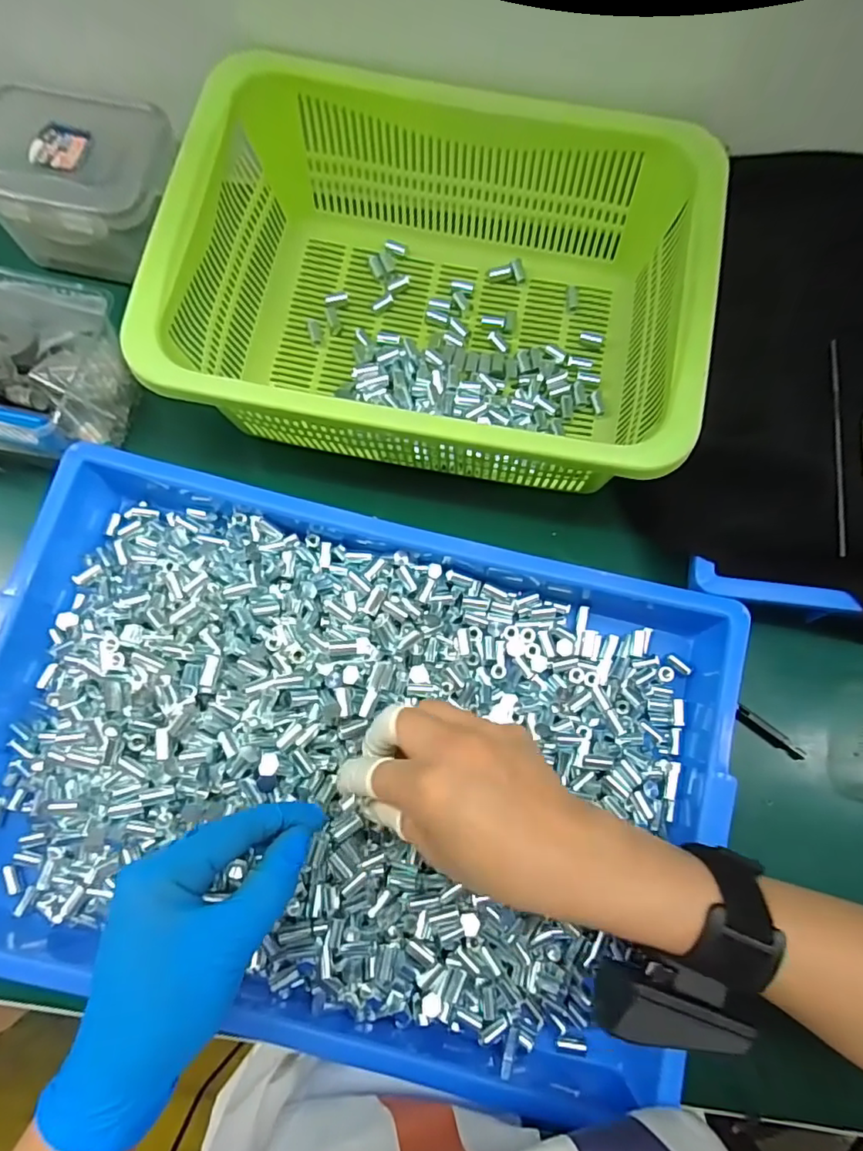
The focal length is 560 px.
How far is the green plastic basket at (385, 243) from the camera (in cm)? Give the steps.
Opposite edges: (153, 228), (715, 322)
Physical size ≈ 36.9 cm
Size in the image = √((715 - 153)² + (322 - 228)²) = 570 px
Distance from the camera = focal length × physical size / size in the image = 560 × 36.9 / 570 = 36.3 cm
